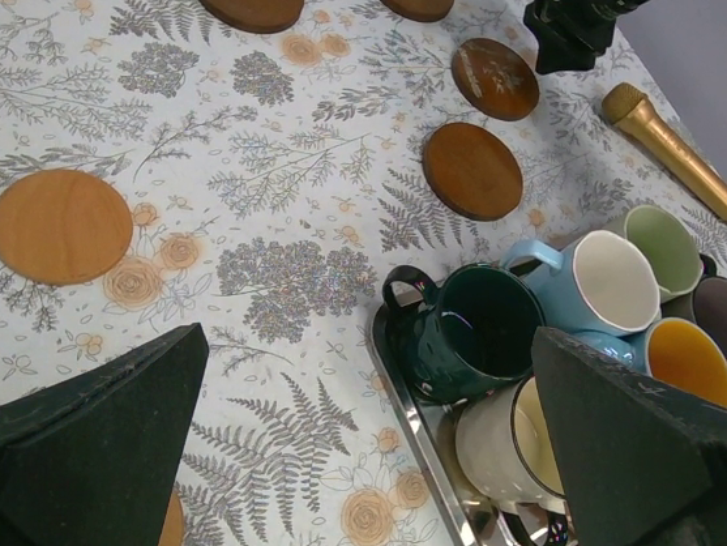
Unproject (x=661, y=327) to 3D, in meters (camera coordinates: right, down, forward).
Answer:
(0.222, 0.040, 0.412)

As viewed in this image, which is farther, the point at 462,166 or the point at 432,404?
the point at 462,166

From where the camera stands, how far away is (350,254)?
0.48 meters

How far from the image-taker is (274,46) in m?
0.54

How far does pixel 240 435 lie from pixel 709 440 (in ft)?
1.16

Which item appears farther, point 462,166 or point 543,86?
point 543,86

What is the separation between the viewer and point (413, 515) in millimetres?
410

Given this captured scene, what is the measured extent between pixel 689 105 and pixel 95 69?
74.1 cm

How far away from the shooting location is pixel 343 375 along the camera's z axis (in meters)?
0.43

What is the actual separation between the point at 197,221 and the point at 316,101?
0.17m

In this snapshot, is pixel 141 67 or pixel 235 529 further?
pixel 141 67

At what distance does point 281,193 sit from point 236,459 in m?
0.22

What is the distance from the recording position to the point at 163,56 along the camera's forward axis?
0.49 meters

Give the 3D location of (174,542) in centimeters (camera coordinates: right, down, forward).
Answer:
(-11.7, 16.6, 34.6)

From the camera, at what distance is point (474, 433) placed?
0.41m

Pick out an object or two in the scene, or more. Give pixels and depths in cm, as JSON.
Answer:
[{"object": "tray", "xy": [426, 453], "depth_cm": 42.2}]

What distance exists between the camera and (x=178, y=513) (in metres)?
0.35

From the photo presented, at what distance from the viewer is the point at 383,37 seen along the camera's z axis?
0.60 metres
